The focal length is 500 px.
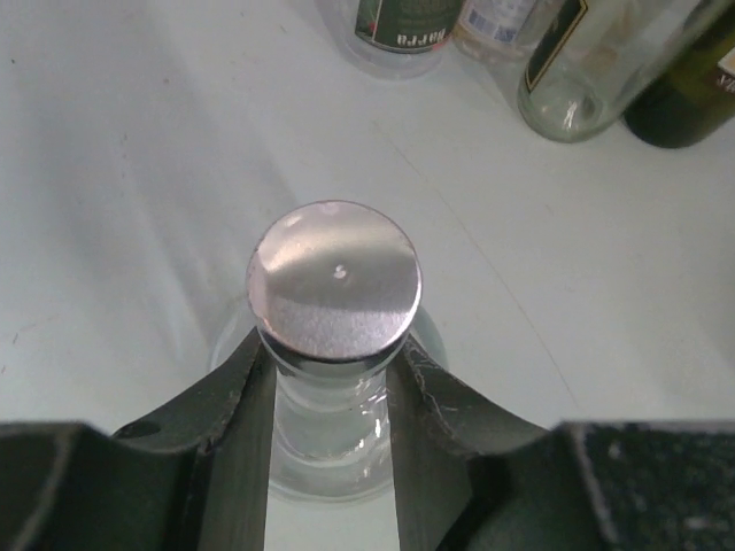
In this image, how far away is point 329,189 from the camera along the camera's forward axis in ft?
1.175

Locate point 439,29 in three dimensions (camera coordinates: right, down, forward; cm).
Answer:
(5.1, -17.6, 35.4)

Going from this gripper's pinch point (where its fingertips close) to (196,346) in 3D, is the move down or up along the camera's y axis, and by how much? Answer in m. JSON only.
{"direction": "down", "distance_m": 0.027}

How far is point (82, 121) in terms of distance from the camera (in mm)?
350

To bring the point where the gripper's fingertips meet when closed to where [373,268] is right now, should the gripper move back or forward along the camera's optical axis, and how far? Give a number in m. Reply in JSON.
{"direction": "back", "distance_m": 0.056}

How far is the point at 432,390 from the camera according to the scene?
0.094m

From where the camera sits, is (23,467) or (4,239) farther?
(4,239)

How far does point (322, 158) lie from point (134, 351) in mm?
186

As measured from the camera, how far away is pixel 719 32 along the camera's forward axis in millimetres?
319

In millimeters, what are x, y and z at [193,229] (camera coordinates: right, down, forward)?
(-120, -32, 334)

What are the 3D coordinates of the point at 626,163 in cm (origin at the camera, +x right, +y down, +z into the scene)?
(20.6, -8.9, 40.1)

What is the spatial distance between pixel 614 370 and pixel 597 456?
349 mm

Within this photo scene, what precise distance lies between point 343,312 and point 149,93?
35.1 centimetres

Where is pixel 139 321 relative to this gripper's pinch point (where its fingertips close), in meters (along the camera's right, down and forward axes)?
(-0.137, 0.012, 0.160)

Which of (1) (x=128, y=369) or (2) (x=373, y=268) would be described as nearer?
(2) (x=373, y=268)

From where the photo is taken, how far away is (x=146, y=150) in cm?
34.9

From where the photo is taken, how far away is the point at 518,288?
1.156ft

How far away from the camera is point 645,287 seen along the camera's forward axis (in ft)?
1.201

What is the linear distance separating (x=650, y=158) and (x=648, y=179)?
0.066 feet

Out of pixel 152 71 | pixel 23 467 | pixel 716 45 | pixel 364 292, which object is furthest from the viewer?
pixel 152 71

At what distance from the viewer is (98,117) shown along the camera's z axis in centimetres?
35.3

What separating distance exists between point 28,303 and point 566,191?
1.269 ft

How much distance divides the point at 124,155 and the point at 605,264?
0.358 metres

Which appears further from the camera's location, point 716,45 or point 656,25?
point 716,45

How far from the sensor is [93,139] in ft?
1.138

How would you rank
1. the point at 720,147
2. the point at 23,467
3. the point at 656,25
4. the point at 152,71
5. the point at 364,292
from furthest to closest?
the point at 720,147 → the point at 152,71 → the point at 656,25 → the point at 364,292 → the point at 23,467

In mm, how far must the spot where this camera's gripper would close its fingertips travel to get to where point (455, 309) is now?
204
